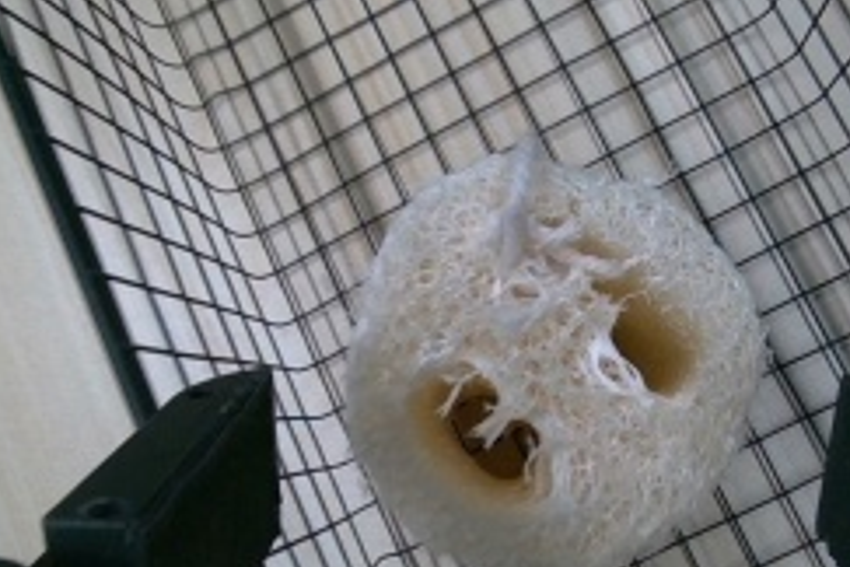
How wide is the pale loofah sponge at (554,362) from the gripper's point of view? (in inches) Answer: Approximately 2.3 in
